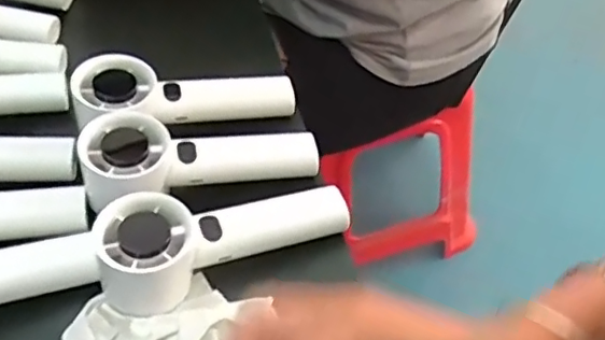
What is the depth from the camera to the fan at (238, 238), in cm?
40.2
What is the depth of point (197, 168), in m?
0.419
